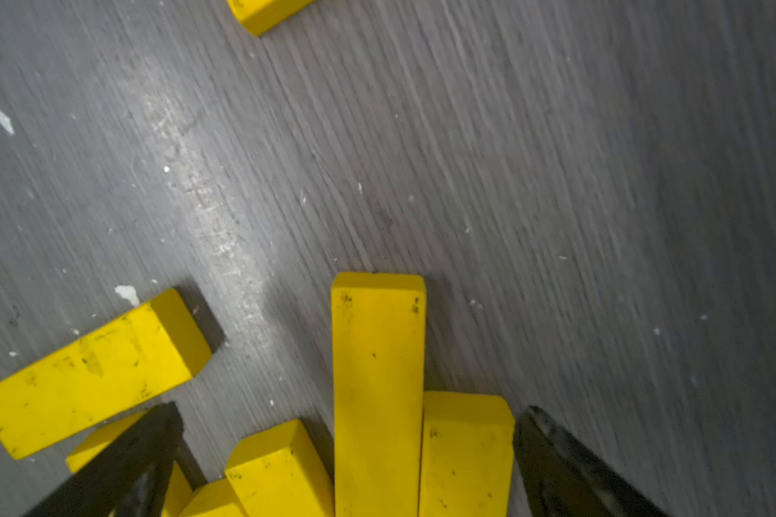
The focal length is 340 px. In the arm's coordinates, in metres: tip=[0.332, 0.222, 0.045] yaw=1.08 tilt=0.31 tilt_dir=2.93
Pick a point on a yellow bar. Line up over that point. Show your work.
Yellow bar: at (468, 424)
Where the gripper would land: (369, 384)
Gap right in the picture: about 0.033 m
Gap up in the picture: about -0.012 m
Picture right, in the arm's axes = (cos(yaw), sin(yaw)) = (cos(1.08), sin(1.08)) = (0.471, 0.882)
Picture up, in the arm's axes = (-sin(yaw), cos(yaw)) = (-0.882, 0.471)
Move = gap right * picture right + gap up * picture up = 0.033 * (0.471, 0.882) + (-0.012) * (-0.882, 0.471) = (0.026, 0.023) m
Goal = tip + move = (0.332, 0.222) + (0.026, 0.023) = (0.358, 0.245) m
Distance to move = sqrt(0.026^2 + 0.023^2) = 0.035 m
Lined up before moving (within 0.02 m)? 0.035 >= 0.02, so no
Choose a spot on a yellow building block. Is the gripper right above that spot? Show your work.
Yellow building block: at (377, 303)
Where the gripper would land: (369, 384)
Gap right in the picture: about 0.002 m
Gap up in the picture: about 0.026 m
Picture right, in the arm's axes = (cos(yaw), sin(yaw)) = (cos(1.08), sin(1.08)) = (0.471, 0.882)
Picture up, in the arm's axes = (-sin(yaw), cos(yaw)) = (-0.882, 0.471)
Move = gap right * picture right + gap up * picture up = 0.002 * (0.471, 0.882) + 0.026 * (-0.882, 0.471) = (-0.022, 0.014) m
Goal = tip + move = (0.332, 0.222) + (-0.022, 0.014) = (0.310, 0.236) m
Distance to move = sqrt((-0.022)^2 + 0.014^2) = 0.026 m
Lined up (within 0.02 m)? 0.026 >= 0.02, so no
